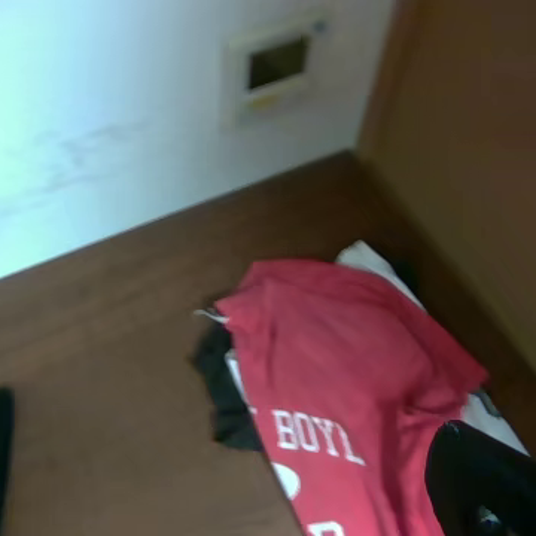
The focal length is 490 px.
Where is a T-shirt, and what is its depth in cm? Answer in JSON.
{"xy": [359, 374], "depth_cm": 56.9}
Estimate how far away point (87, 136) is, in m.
0.541
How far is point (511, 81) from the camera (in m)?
0.508
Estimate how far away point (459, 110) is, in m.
0.585
